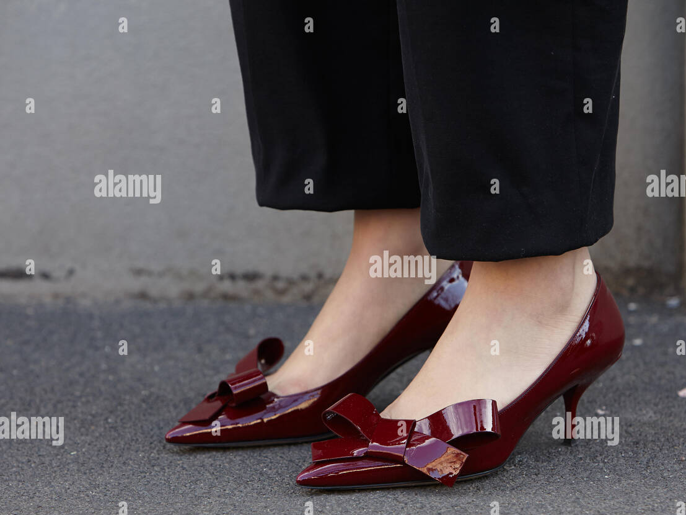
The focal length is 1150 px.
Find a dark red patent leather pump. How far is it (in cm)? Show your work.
Position in the image: (461, 422)
Opposite edges: (301, 485), (623, 345)
Apparent span = sqrt((623 - 301)^2 + (485 - 345)^2) = 351 px
Real span ≈ 24.0 cm
Depth = focal length * real span / apparent span = 1150 * 24.0 / 351 = 78.6 cm
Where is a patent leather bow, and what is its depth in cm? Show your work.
Position in the image: (408, 435)
Opposite edges: (314, 443), (498, 435)
Apparent span = sqrt((498 - 314)^2 + (443 - 435)^2) = 184 px
Real span ≈ 12.4 cm
Depth = focal length * real span / apparent span = 1150 * 12.4 / 184 = 77.5 cm
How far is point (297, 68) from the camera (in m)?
0.874
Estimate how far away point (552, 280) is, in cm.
81.6
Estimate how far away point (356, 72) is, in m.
0.891
